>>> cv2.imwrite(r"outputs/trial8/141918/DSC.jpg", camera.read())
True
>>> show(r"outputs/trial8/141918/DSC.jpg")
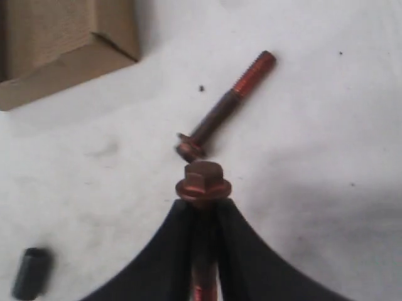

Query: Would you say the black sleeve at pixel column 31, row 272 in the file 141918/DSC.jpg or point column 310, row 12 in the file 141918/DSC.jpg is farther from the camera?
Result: The black sleeve at pixel column 31, row 272 in the file 141918/DSC.jpg.
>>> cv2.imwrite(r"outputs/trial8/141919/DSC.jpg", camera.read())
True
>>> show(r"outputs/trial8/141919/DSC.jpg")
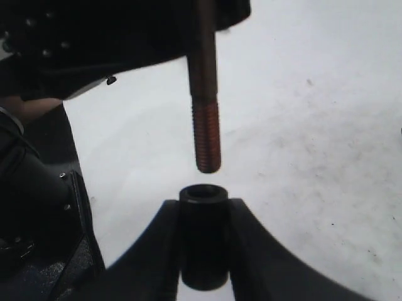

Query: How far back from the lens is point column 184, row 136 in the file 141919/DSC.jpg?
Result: About 429mm.
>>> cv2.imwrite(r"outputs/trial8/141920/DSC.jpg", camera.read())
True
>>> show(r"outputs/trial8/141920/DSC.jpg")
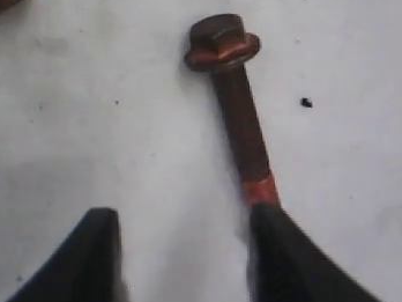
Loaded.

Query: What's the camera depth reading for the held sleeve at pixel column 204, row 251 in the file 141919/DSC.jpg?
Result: About 105mm.
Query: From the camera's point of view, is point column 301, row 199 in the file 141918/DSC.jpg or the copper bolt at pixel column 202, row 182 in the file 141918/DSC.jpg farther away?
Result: Point column 301, row 199 in the file 141918/DSC.jpg.
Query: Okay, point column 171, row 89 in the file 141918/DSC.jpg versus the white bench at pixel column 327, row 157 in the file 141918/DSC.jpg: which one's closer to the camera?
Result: The white bench at pixel column 327, row 157 in the file 141918/DSC.jpg.
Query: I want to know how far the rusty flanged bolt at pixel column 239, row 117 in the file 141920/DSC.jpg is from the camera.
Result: About 158mm.
